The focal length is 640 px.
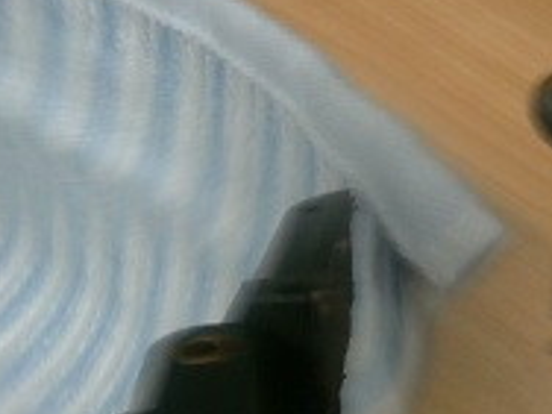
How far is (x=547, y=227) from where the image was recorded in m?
0.25

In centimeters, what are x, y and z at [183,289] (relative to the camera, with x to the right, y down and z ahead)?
(-3.4, 3.2, 25.5)

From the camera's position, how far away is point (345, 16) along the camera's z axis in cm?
30.3

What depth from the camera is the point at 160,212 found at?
0.27 m

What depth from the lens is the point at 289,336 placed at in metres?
0.07

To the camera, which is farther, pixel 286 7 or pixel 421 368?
pixel 286 7

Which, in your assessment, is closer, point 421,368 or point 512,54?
point 421,368

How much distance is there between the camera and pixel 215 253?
0.26m

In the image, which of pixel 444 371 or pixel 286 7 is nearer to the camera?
pixel 444 371

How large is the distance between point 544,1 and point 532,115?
2.61 inches

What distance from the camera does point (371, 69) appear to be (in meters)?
0.29

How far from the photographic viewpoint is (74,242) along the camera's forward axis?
27.0 centimetres

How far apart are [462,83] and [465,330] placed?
114mm

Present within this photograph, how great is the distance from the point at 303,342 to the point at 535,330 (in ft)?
0.64

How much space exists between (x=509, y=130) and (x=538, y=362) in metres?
0.10

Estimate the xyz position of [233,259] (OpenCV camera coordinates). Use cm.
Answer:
(-1.5, 2.0, 25.4)

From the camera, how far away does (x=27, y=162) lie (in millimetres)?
283

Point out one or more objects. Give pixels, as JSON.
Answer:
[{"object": "hem", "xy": [421, 209]}]
